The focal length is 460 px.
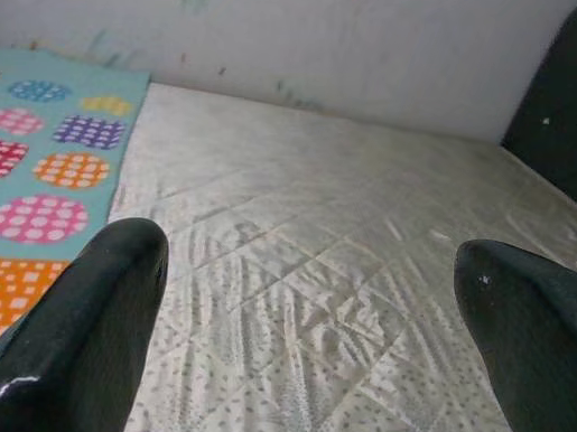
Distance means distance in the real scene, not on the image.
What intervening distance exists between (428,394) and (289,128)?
86.9 centimetres

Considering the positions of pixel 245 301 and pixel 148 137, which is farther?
pixel 148 137

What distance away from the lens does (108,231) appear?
9.0 cm

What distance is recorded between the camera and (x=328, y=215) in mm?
928

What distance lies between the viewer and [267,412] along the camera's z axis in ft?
1.699

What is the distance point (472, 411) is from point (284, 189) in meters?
0.555

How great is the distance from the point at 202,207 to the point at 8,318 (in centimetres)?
37.8

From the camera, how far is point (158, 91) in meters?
1.292

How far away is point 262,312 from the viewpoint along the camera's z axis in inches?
25.60

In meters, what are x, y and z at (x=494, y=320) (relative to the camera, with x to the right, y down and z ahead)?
(0.039, 0.020, 0.087)

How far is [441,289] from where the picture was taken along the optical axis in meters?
0.805

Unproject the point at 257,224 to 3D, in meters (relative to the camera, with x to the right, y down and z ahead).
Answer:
(-0.057, 0.015, 0.837)

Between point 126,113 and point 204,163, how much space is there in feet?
0.888

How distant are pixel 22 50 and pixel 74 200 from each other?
0.759m

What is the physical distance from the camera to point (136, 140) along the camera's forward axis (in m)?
1.006

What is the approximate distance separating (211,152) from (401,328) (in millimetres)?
589

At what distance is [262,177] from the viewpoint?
100.4 centimetres

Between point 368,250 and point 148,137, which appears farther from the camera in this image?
point 148,137

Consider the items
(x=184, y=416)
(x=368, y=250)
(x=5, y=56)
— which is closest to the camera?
(x=184, y=416)

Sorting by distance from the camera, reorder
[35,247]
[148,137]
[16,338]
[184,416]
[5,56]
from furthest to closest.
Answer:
[5,56] → [148,137] → [35,247] → [184,416] → [16,338]

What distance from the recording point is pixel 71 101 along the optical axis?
1073mm

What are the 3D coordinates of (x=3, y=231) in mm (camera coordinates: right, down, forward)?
(-414, 22, 658)

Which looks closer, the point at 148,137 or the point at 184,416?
the point at 184,416
